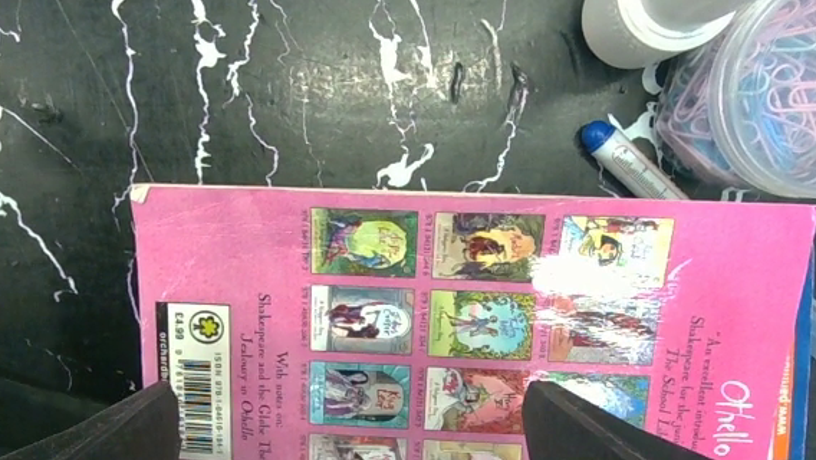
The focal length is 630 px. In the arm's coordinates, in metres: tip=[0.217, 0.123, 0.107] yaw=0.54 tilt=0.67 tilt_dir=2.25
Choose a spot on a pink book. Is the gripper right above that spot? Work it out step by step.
Pink book: at (469, 350)
Where the gripper would land: (368, 347)
Offset right in the picture ~ 0.031 m
Offset up in the picture ~ -0.001 m
Picture right, in the arm's axes = (cos(yaw), sin(yaw)) = (cos(0.54), sin(0.54)) = (0.858, 0.514)
Picture up, in the arm's axes = (-sin(yaw), cos(yaw)) = (-0.514, 0.858)
Move = offset right * picture right + offset up * picture up = 0.031 * (0.858, 0.514) + (-0.001) * (-0.514, 0.858) = (0.027, 0.015) m
Goal = tip + move = (0.217, 0.123) + (0.027, 0.015) = (0.244, 0.138) m
Length of the move = sqrt(0.027**2 + 0.015**2) = 0.031 m
Lined up (within 0.02 m)? 0.031 >= 0.02, so no
